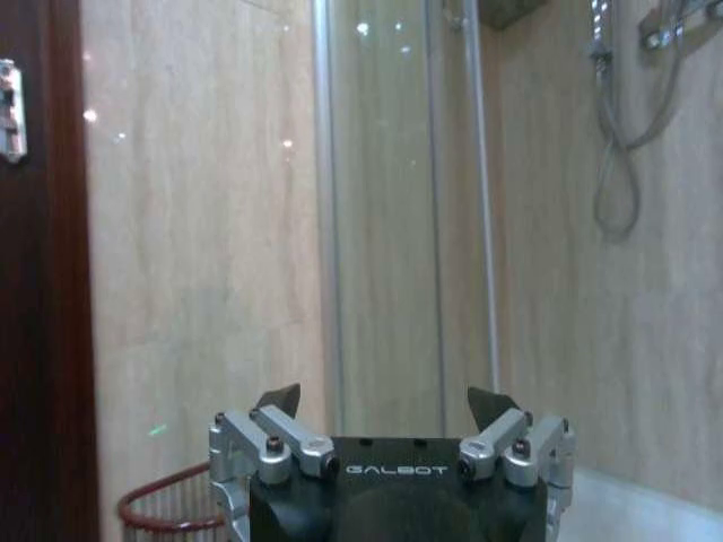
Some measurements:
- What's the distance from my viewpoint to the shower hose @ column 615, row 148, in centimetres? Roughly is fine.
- 117 centimetres
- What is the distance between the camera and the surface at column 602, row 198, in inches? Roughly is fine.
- 47 inches
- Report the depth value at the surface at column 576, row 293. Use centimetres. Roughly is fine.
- 125 centimetres
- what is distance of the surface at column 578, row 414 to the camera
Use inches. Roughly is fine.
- 48 inches
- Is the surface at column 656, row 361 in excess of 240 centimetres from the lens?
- no
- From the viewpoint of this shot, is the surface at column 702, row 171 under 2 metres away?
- yes
